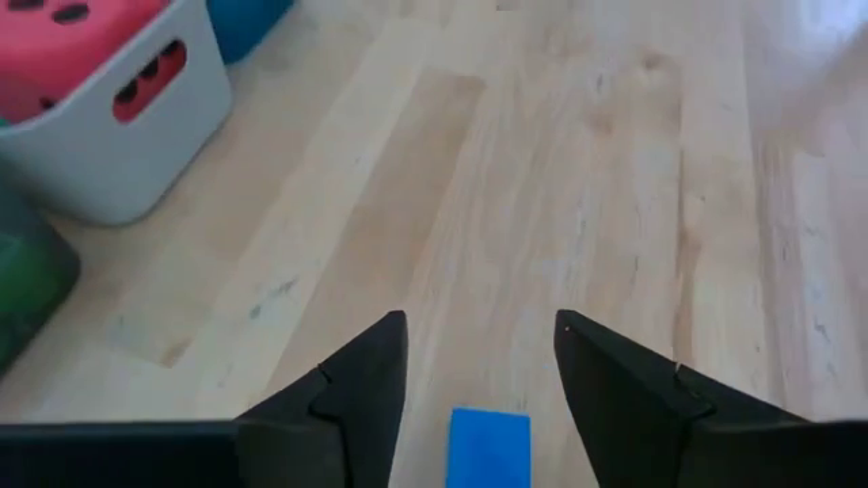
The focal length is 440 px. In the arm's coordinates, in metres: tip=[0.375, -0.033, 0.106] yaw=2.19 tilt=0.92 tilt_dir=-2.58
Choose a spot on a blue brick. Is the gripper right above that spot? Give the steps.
Blue brick: pixel (488, 443)
Spot straight below the gripper: (440, 417)
Offset right in the image ≈ 0.017 m
Offset up in the image ≈ -0.016 m
Image right, in the arm's axes = (cos(yaw), sin(yaw)) = (cos(2.19), sin(2.19)) = (-0.580, 0.814)
Image up, in the arm's axes = (-sin(yaw), cos(yaw)) = (-0.814, -0.580)
Move = offset right × image right + offset up × image up = 0.017 × (-0.580, 0.814) + (-0.016) × (-0.814, -0.580) = (0.003, 0.023) m
New position = tip + move = (0.375, -0.033) + (0.003, 0.023) = (0.378, -0.010) m
Length of the move = √(0.003² + 0.023²) = 0.023 m
Lined up (within 0.02 m)? 0.023 ≥ 0.02, so no
